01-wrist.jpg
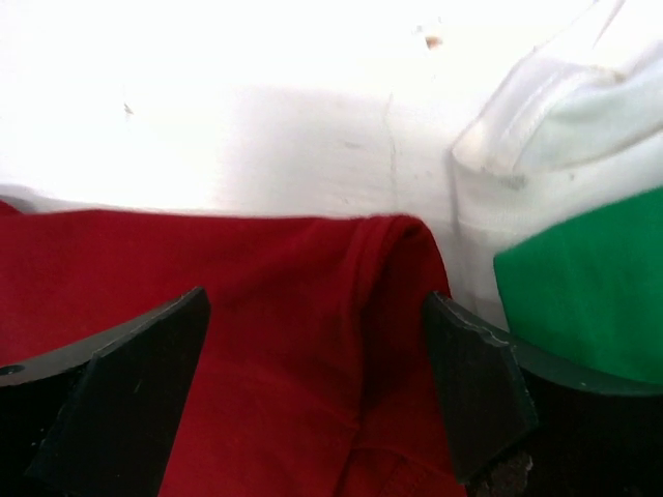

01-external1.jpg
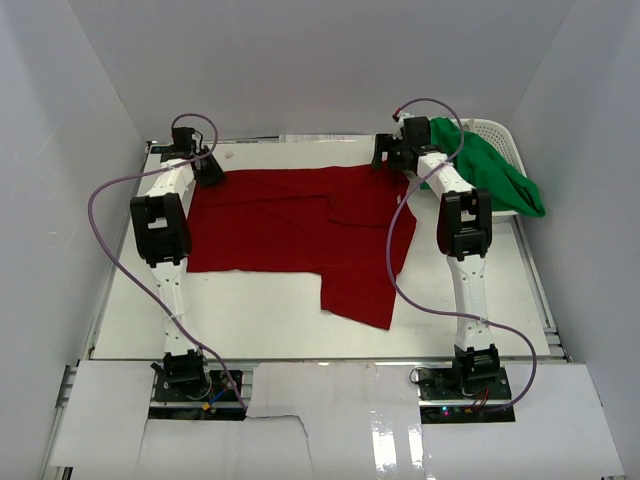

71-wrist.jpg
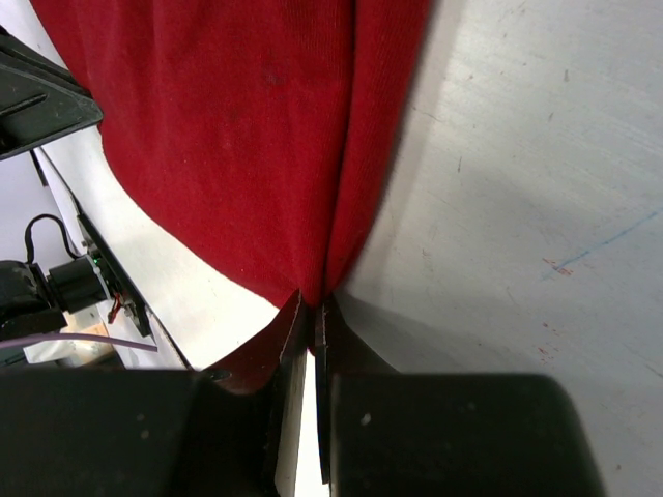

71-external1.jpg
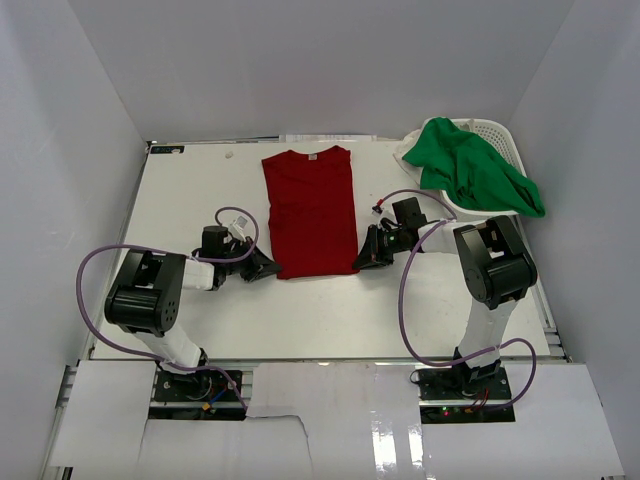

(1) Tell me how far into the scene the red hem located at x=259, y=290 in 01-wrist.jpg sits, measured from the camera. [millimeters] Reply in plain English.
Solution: Seen from the camera, the red hem located at x=259, y=290 in 01-wrist.jpg lies at a depth of 162mm.
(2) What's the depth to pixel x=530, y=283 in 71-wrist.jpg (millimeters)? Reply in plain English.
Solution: The camera's distance to pixel x=530, y=283 in 71-wrist.jpg comes out to 86mm.
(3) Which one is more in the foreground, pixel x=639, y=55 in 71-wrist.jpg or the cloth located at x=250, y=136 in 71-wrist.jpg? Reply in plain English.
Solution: Weighing pixel x=639, y=55 in 71-wrist.jpg against the cloth located at x=250, y=136 in 71-wrist.jpg for camera distance, the nearer is pixel x=639, y=55 in 71-wrist.jpg.
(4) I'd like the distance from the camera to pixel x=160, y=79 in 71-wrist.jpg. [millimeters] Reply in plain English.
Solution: Along the camera's viewing axis, pixel x=160, y=79 in 71-wrist.jpg is 159mm out.
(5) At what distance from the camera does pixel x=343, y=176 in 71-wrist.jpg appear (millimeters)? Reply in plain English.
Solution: The distance between the lens and pixel x=343, y=176 in 71-wrist.jpg is 108mm.
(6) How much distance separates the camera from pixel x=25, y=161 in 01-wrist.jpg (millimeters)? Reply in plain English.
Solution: Seen from the camera, pixel x=25, y=161 in 01-wrist.jpg lies at a depth of 193mm.
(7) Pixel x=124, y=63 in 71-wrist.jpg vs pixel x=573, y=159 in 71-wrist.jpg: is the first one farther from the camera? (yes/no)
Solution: yes
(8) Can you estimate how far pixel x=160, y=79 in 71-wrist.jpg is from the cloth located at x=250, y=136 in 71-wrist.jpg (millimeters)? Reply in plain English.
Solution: The real-world distance between the cloth located at x=250, y=136 in 71-wrist.jpg and pixel x=160, y=79 in 71-wrist.jpg is approximately 59mm.
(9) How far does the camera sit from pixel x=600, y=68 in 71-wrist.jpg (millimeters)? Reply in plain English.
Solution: The z-distance from the camera to pixel x=600, y=68 in 71-wrist.jpg is 63mm.
